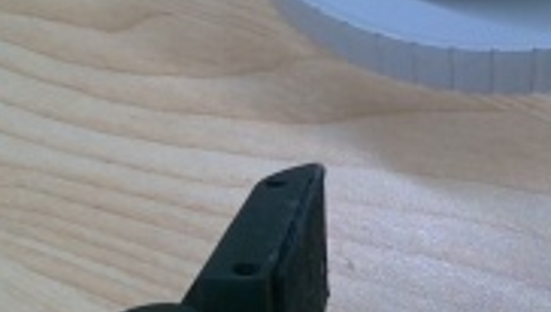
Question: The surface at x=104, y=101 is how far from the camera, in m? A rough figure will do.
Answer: 0.20 metres

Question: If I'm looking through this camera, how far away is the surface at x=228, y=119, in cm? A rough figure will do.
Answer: 18 centimetres

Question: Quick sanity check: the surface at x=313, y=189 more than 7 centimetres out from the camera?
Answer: yes

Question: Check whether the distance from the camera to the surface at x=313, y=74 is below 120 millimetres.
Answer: no

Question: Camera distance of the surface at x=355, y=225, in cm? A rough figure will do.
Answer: 15 centimetres

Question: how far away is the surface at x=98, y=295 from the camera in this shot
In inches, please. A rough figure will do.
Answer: 6 inches

